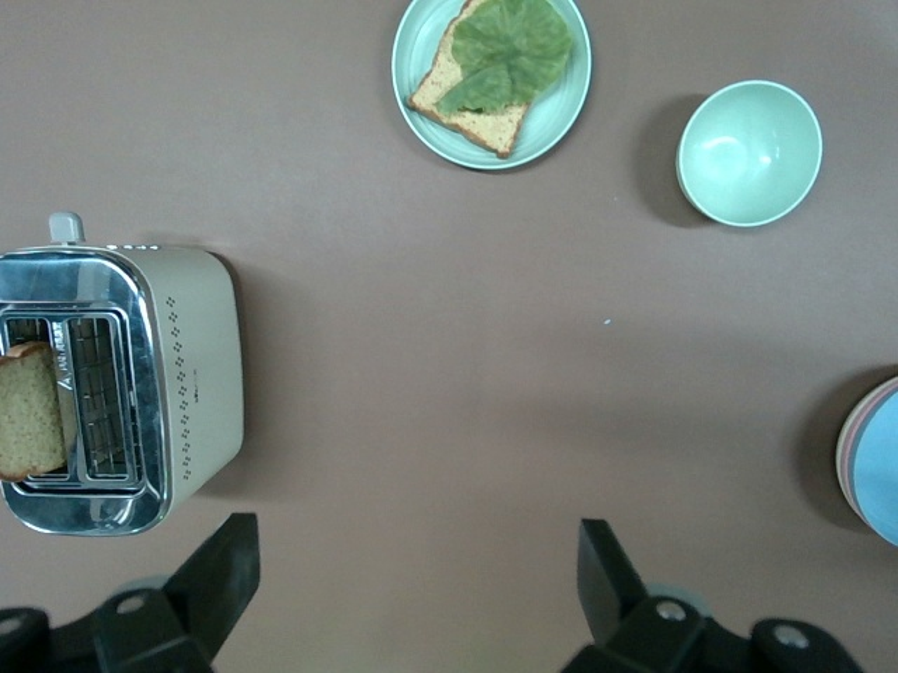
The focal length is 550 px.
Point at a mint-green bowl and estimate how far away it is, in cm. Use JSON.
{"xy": [749, 153], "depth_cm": 55.3}
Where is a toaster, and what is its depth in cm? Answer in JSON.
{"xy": [135, 318], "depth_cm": 43.7}
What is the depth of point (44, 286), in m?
0.436
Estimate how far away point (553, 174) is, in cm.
57.6
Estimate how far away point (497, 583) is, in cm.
65.5
